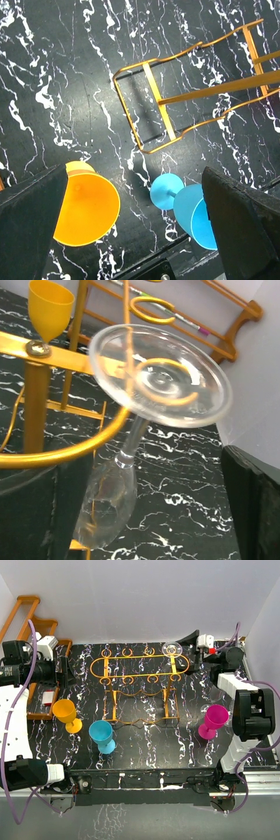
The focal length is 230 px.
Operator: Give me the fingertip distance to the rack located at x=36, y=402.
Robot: around 0.073 m
